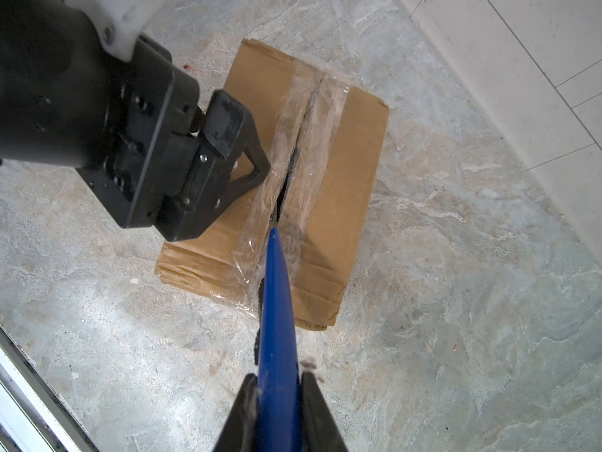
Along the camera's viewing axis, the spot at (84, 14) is 4 inches out.
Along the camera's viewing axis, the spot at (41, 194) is 11 inches out.
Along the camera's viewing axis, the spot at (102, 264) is 11 inches out.
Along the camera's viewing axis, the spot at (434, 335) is 15 inches out.
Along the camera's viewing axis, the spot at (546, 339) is 17 inches out.
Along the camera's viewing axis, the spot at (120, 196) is 4 inches out.
